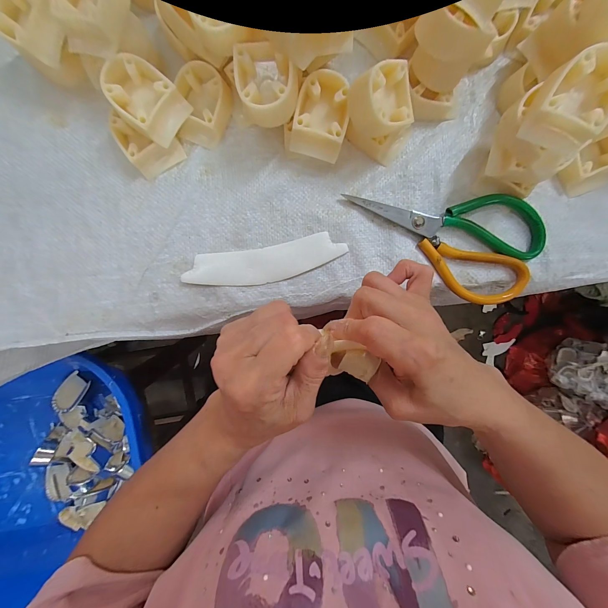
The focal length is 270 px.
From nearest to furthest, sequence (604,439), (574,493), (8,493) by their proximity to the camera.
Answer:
(574,493)
(8,493)
(604,439)

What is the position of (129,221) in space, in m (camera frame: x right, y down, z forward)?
(-0.169, -0.080, 0.259)

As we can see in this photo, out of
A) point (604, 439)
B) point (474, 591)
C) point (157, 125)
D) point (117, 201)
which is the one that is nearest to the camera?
point (474, 591)

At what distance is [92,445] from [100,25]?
0.494 m

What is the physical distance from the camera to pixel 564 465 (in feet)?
0.612

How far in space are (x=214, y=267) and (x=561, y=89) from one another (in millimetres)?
307

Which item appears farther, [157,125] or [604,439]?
[604,439]

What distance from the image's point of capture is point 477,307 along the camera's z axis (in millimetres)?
968

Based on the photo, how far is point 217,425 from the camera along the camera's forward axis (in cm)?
19.3

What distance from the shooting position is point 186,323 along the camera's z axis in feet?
0.897

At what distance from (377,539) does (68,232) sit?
36.6cm

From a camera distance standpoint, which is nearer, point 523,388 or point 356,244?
point 356,244

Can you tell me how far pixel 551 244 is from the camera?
0.861 ft

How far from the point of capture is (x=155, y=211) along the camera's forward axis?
0.848 ft

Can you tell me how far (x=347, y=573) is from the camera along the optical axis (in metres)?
0.161

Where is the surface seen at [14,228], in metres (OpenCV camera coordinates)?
(-0.280, -0.073, 0.259)

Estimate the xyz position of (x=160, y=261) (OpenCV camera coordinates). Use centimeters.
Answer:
(-13.9, -4.2, 26.1)

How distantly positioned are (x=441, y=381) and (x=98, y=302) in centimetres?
29.9

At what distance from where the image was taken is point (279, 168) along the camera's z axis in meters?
0.261

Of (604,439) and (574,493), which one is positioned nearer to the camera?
(574,493)

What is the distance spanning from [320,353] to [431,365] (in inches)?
2.50

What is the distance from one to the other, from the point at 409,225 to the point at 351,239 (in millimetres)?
56

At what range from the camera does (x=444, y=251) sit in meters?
0.259
